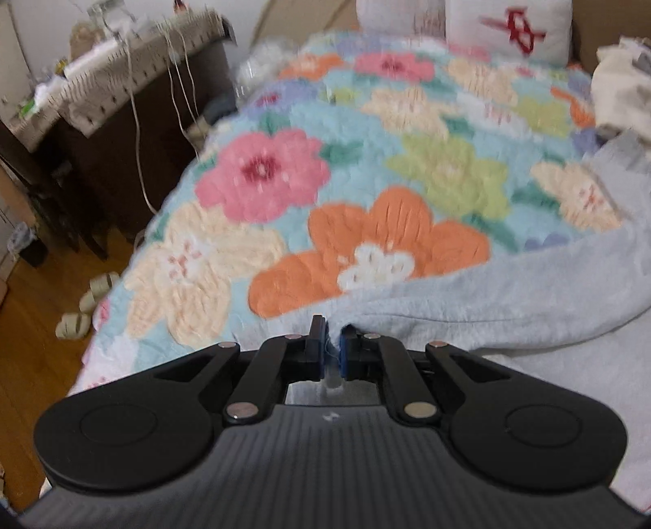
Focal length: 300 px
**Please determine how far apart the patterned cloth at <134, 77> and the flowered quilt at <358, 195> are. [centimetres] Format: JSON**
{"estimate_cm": 77.5}

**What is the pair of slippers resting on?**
The wooden floor

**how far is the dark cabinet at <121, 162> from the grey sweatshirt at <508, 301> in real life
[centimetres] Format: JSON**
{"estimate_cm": 91.4}

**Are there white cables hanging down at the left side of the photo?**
Yes, white cables hang down at the left side.

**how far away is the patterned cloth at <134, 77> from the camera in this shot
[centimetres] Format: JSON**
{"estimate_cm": 60.3}

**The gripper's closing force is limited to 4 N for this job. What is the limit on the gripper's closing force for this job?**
The closing force is limited to 4 N.

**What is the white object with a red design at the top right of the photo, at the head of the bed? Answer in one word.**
Pillow

